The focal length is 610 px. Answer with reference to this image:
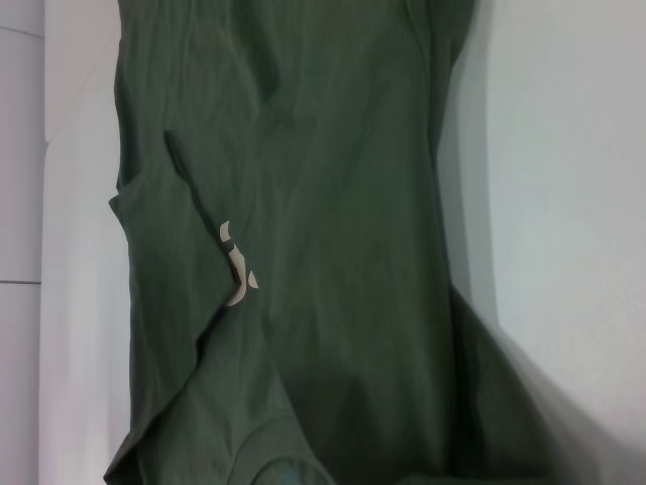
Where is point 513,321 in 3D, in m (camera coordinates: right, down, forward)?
(0.065, 0.027, 0.217)

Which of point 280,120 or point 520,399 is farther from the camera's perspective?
point 280,120

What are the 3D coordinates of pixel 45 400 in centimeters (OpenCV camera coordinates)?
(-37.0, 20.2, 80.8)

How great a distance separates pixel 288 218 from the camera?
322 millimetres

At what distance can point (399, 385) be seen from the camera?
0.244 metres

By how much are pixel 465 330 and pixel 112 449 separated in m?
0.440

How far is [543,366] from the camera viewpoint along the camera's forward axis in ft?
0.681

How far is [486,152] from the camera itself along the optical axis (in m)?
0.231

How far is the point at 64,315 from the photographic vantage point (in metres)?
0.753

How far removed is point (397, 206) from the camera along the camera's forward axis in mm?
255

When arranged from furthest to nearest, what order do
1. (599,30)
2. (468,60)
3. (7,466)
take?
(7,466)
(468,60)
(599,30)

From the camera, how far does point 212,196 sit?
0.407 metres

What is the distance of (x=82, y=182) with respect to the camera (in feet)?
2.359

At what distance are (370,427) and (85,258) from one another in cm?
52.4

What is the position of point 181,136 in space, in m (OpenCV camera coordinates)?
(-0.110, -0.081, 0.459)

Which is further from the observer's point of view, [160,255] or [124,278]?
[124,278]

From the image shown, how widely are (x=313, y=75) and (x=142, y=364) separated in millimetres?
268

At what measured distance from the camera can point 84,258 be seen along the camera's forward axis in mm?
692

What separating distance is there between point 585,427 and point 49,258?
79.9 centimetres

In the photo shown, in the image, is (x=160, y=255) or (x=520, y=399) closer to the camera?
(x=520, y=399)

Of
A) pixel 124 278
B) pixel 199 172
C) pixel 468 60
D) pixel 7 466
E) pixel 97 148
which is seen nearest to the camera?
pixel 468 60

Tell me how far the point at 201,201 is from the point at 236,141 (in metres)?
0.059

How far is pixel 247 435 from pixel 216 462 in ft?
0.148
